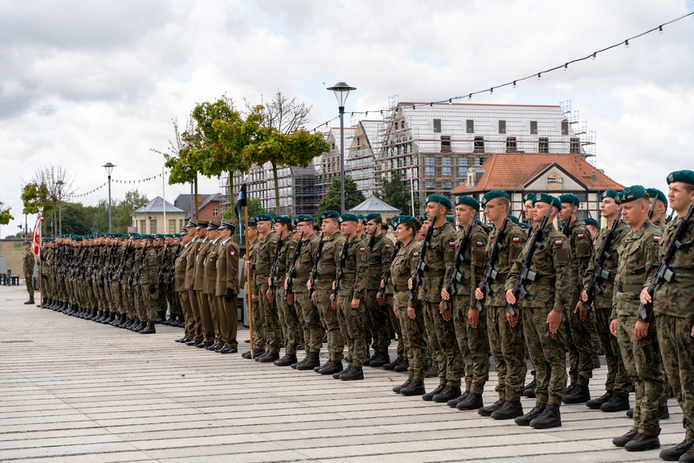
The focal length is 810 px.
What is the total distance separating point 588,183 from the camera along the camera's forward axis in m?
78.1

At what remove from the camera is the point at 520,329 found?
23.9ft

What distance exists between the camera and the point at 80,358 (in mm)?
12594

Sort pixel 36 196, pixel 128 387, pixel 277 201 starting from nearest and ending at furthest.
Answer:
pixel 128 387 < pixel 277 201 < pixel 36 196

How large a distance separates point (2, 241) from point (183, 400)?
51209 millimetres

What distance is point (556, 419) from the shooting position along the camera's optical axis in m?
6.89

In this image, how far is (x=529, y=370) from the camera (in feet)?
33.4

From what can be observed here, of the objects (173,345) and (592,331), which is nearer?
(592,331)

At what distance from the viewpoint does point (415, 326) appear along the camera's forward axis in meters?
8.77

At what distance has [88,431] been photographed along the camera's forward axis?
6957mm

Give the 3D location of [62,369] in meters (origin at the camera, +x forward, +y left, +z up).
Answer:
(11.27, 3.95, -1.92)

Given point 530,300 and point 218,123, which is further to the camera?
point 218,123

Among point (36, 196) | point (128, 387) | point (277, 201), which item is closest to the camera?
point (128, 387)

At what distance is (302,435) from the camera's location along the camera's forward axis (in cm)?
667

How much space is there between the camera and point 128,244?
17.8 meters

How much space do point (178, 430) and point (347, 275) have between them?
3739mm

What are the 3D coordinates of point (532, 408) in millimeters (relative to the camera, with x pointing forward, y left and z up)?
(7176, -1645, -1569)

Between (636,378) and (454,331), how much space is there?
7.60ft

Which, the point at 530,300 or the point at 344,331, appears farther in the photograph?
the point at 344,331

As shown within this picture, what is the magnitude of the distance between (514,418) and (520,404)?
15 cm

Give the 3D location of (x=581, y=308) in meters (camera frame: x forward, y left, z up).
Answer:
(8.11, -2.35, -0.77)

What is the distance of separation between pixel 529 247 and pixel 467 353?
4.88ft

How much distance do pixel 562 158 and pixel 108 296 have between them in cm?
6619
